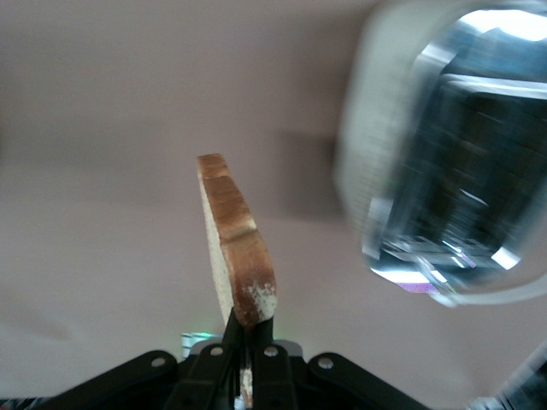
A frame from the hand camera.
Prompt: Which one's nearer, the spot at pixel (169, 226) or the spot at pixel (455, 249)? Return JSON.
Response: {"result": "spot at pixel (455, 249)"}

Prompt: The spot at pixel (323, 161) is how far from the camera, in mm? Return JSON.
Response: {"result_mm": 459}

Prompt: What is the Euclidean distance between the spot at pixel (323, 161) and the spot at pixel (169, 226), in mm? Return JSON.
Response: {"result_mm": 255}

Prompt: the spot at pixel (197, 70) further from lens than the spot at pixel (522, 296)
Return JSON.
Response: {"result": false}

Prompt: In this picture, how far from the camera is the spot at pixel (522, 341), in mm? Return JSON.
Response: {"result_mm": 694}

Prompt: In the actual world, the spot at pixel (522, 296) is how far from the spot at pixel (409, 111), in mm? Return JSON.
Response: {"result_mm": 576}

